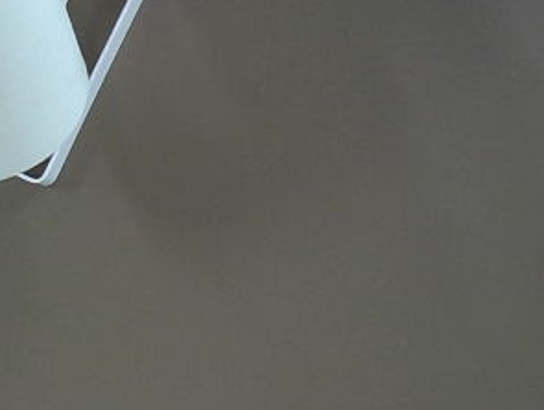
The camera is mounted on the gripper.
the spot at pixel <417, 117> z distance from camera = 36.8 centimeters.
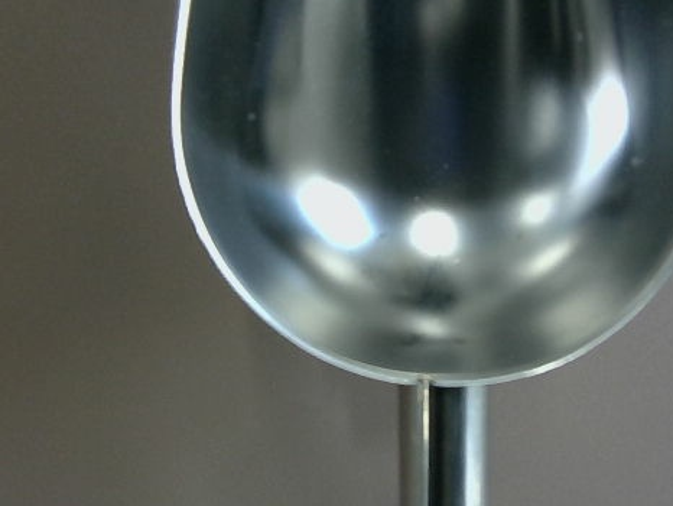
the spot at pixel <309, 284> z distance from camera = 13.3 centimeters.
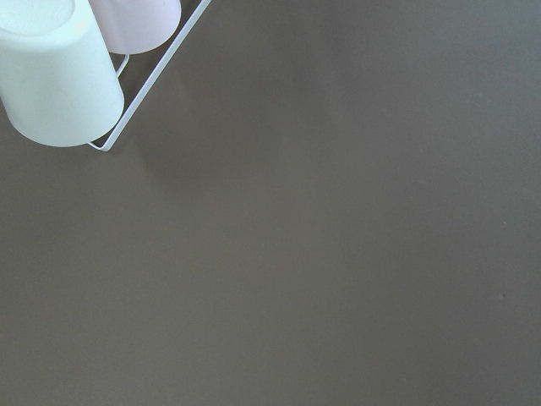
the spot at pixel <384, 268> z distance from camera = 37.1 centimeters.
